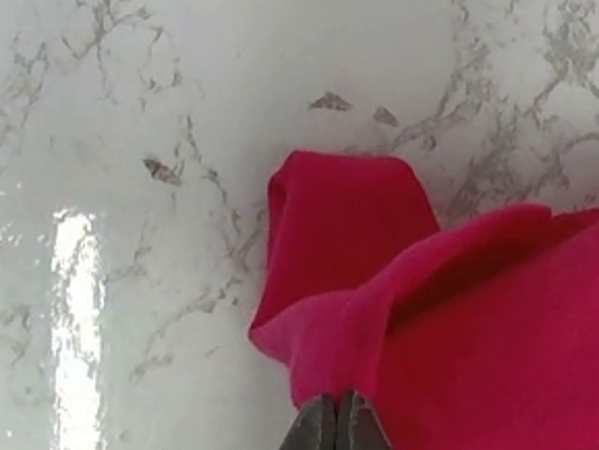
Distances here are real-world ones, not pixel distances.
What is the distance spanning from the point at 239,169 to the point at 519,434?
5.16 inches

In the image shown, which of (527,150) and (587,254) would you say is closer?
(587,254)

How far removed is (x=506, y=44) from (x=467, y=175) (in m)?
0.049

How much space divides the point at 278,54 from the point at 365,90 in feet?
0.107

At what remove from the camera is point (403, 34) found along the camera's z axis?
0.294 m

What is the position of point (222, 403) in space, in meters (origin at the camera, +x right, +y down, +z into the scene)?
(-0.028, 0.065, 0.291)

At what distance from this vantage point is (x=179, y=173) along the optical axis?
0.287 metres

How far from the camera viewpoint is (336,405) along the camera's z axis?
140 mm

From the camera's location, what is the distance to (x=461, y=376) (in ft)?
0.829

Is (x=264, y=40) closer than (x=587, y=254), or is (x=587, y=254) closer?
(x=587, y=254)

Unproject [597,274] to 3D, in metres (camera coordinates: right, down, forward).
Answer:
(0.098, 0.016, 0.262)

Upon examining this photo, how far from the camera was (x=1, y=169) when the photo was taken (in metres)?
0.281

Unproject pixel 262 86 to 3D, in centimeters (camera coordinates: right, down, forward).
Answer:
(-1.2, -4.7, 28.9)

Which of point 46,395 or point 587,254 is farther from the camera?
point 46,395

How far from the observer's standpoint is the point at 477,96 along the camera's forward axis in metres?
0.298

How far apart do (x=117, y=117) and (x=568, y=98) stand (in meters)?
0.163

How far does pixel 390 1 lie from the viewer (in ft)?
0.962

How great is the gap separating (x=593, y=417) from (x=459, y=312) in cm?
5.8

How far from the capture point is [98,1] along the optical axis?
0.927 ft

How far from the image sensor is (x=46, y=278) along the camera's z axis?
0.930 feet
